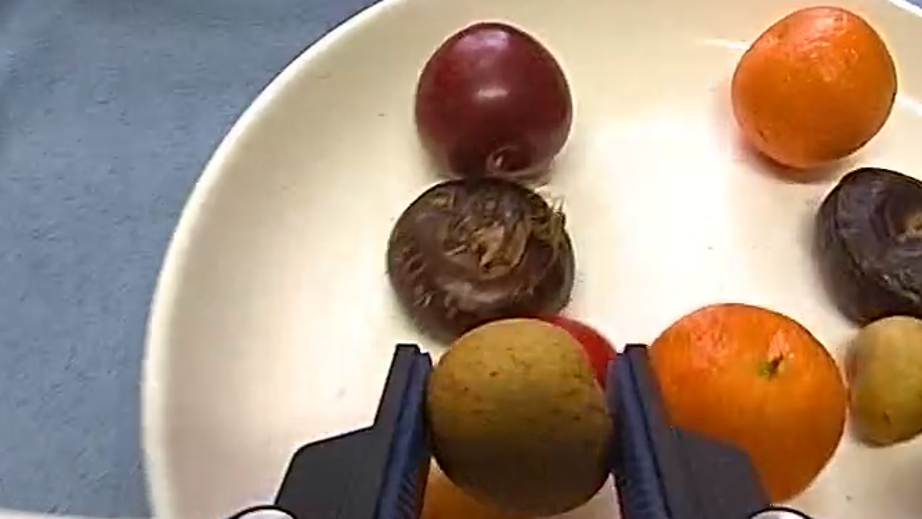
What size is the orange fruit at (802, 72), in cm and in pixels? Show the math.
True size ~ 4.0 cm
Edges: (772, 26), (855, 151)
Size in the image = sqrt((855 - 772)**2 + (151 - 26)**2) = 150 px
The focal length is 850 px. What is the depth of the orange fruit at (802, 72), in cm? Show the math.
Distance from the camera = focal length * true size / size in the image = 850 * 4.0 / 150 = 22.7 cm
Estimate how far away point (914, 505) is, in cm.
17.3
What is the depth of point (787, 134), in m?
0.216
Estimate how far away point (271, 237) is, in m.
0.189
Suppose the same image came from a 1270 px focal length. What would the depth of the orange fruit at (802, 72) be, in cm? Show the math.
Distance from the camera = focal length * true size / size in the image = 1270 * 4.0 / 150 = 33.9 cm
